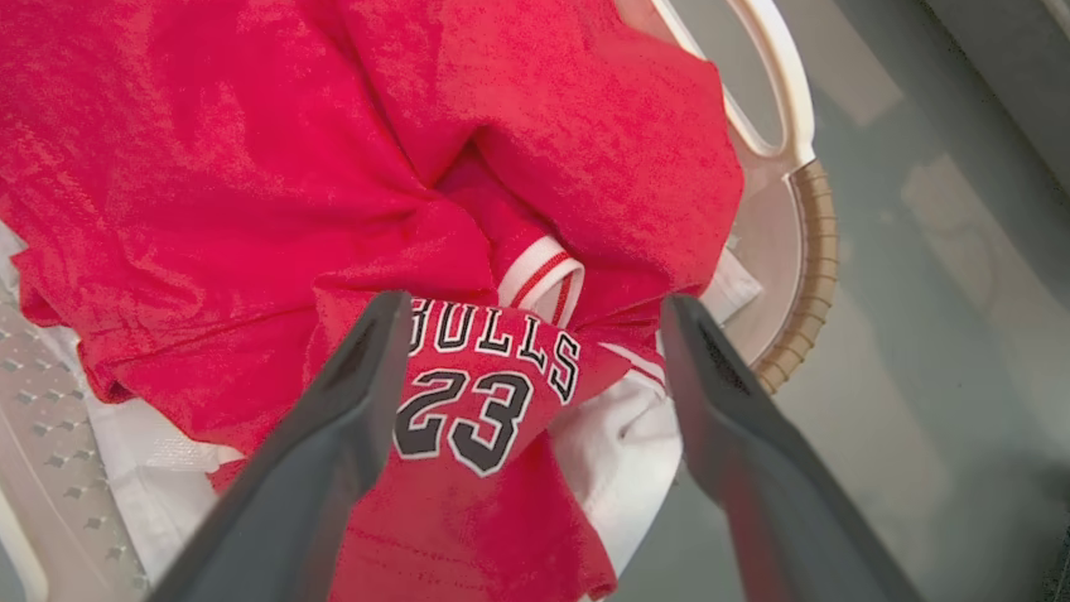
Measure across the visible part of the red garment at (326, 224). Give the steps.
True size ≈ 22.8 cm
Opposite edges: (103, 397), (612, 4)
Size in pixels = √((612 - 103)² + (397 - 4)²) = 643 px
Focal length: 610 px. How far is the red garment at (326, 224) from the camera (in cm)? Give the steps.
Depth = focal length · true size / size in pixels = 610 · 22.8 / 643 = 21.6 cm
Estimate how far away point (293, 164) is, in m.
0.21
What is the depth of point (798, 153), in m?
0.23
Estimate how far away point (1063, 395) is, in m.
0.41
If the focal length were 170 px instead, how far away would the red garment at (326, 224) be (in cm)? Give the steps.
Depth = focal length · true size / size in pixels = 170 · 22.8 / 643 = 6.0 cm
